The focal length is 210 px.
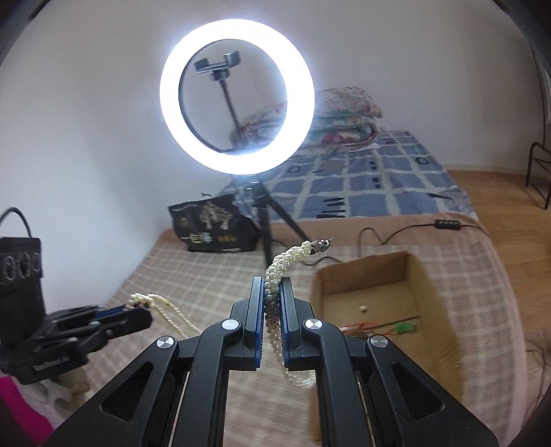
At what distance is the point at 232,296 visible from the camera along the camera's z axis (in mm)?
406

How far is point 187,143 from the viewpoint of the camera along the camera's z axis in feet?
1.094

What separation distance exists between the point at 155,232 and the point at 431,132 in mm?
1706

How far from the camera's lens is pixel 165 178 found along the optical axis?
720 millimetres

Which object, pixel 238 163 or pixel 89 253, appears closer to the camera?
pixel 238 163

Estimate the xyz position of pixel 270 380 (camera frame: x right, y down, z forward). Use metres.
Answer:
(-0.001, 0.215, 0.245)

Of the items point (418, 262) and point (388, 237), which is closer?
point (418, 262)

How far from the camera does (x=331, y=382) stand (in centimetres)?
4.9

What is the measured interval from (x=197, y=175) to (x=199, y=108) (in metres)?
0.345

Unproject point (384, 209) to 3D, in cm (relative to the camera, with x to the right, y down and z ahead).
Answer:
(30.2, -5.1, 50.9)

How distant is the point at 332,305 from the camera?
12.58 inches

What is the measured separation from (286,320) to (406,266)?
30.1cm

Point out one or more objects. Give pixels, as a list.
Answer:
- thick twisted pearl necklace [286, 260]

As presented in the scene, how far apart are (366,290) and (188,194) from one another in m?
0.763

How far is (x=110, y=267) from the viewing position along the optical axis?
20.24 inches

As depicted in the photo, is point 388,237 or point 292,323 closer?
point 292,323

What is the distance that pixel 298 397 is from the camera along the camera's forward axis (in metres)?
0.213

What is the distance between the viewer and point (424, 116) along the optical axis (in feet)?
3.273
